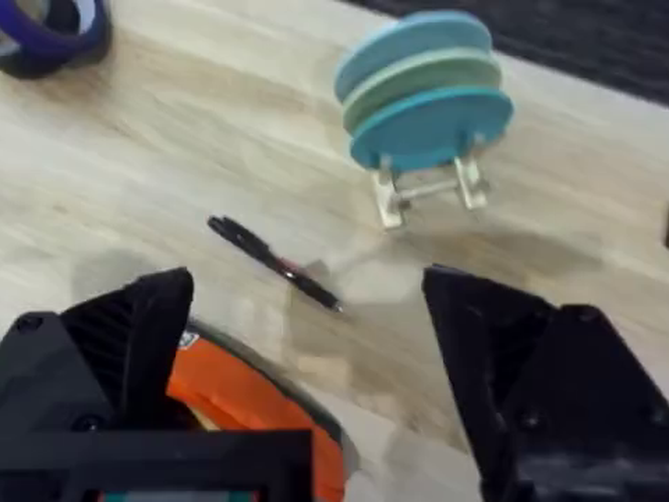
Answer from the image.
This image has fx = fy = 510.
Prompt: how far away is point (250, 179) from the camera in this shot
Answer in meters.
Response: approx. 0.437 m

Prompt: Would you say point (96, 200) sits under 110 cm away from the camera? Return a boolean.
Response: true

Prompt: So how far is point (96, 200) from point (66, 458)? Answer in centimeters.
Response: approx. 36.0 cm

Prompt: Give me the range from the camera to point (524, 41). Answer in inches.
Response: approx. 52.4 in

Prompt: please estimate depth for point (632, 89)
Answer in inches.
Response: approx. 51.8 in

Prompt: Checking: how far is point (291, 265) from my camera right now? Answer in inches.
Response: approx. 16.9 in

